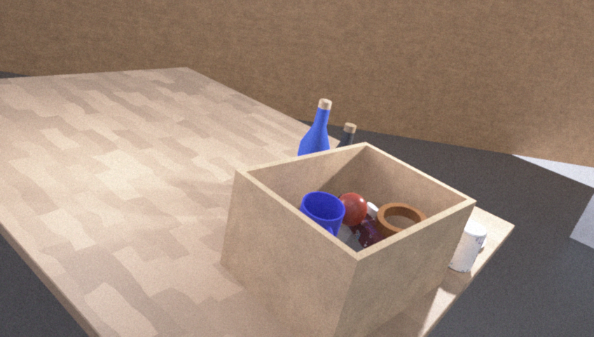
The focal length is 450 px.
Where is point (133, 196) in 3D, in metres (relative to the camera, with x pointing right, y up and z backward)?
(-0.394, -0.067, -1.085)

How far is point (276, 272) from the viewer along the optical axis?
800 mm

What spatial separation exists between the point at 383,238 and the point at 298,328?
0.807 feet

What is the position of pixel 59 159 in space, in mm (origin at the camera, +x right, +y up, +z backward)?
(-613, 23, -1165)

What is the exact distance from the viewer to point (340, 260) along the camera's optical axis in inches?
26.93

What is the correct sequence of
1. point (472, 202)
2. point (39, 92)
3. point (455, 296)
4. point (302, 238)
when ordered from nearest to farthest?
1. point (302, 238)
2. point (472, 202)
3. point (455, 296)
4. point (39, 92)

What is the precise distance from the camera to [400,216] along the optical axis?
41.63 inches

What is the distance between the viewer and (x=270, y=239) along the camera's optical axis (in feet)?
2.615

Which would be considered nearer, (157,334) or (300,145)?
(157,334)

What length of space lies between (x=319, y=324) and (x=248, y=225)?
220 mm

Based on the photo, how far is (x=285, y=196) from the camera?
3.142 feet

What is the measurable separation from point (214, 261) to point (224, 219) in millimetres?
161

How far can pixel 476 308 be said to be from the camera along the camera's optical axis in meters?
2.503

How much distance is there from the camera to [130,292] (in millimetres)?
808

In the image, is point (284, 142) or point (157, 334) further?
point (284, 142)

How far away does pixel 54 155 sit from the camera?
3.867 ft

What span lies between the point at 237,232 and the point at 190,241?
164 mm

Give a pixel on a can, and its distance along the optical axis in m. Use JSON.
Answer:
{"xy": [468, 247], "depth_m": 1.047}
